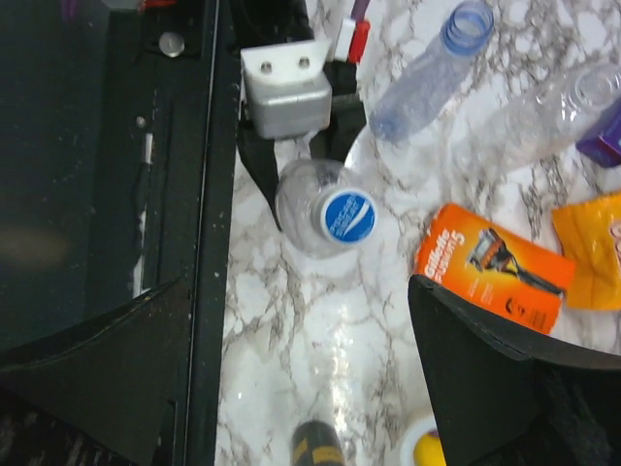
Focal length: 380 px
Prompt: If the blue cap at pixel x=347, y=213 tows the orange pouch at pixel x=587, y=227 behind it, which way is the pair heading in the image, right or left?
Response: left

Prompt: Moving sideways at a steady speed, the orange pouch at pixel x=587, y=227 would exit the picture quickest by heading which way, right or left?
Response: right

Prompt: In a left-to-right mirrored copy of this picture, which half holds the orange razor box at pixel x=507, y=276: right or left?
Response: left

